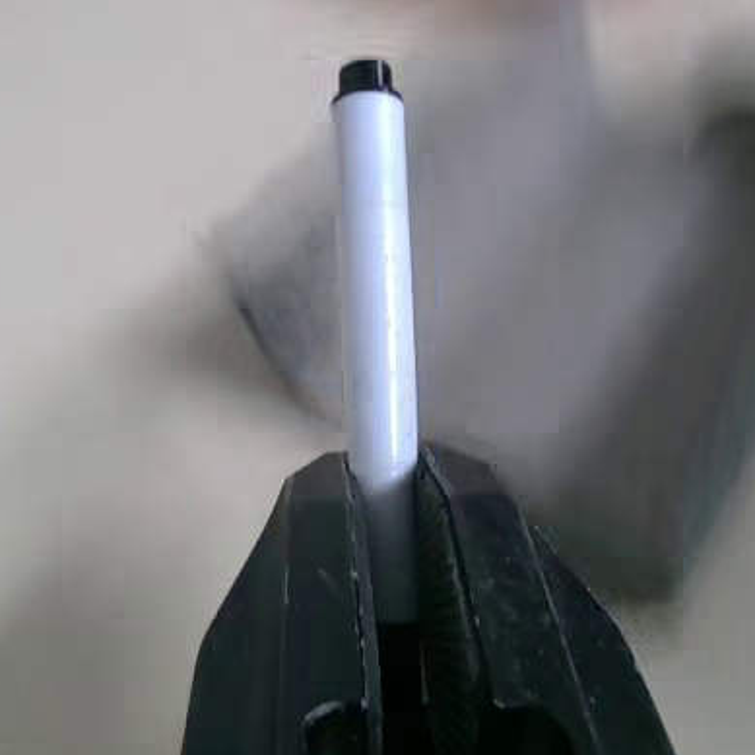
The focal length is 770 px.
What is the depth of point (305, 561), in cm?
6.9
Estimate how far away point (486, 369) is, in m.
0.174
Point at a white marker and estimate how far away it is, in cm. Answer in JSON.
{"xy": [369, 111], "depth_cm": 9.1}
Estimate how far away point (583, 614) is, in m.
0.065
